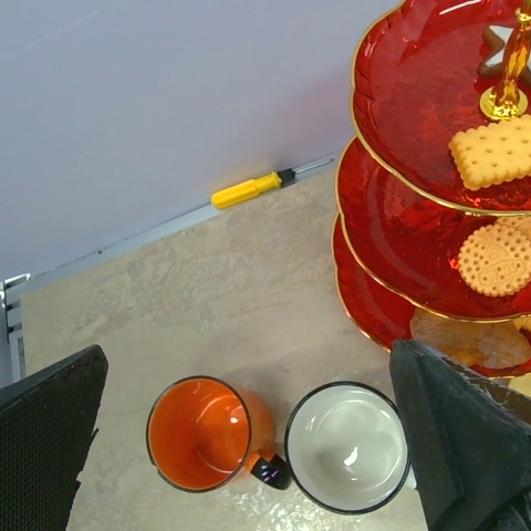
Operator: Which direction, right or left, would a robot push the yellow screwdriver @ (x=248, y=190) to get it to the rectangular biscuit @ (x=508, y=149)?
1) right
2) left
Robot: 1)
Operator: In what sideways direction, relative to this photo, does the stand @ (x=424, y=238) have to be moved to line up with the gripper?
1) left
2) right
Robot: 1)
Operator: Moving 52 millimeters along the pointing direction, do the gripper's fingertips undershoot the rectangular biscuit @ (x=508, y=149)?
1) Yes
2) No
Robot: 1)
Operator: To end up at the stand @ (x=424, y=238), does the yellow screwdriver @ (x=248, y=190) have to move farther from the camera or closer to it?
1) farther
2) closer
Robot: 2)
Operator: To bring the stand @ (x=424, y=238) over to the rectangular biscuit @ (x=508, y=149), does the robot need to move it down or up in the image?
1) up
2) down
Robot: 1)
